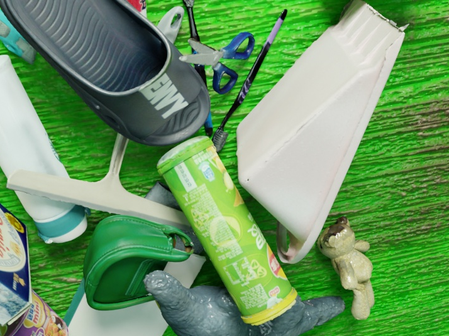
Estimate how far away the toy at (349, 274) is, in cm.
83.3
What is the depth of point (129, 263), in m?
0.679
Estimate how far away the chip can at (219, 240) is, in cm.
66.7
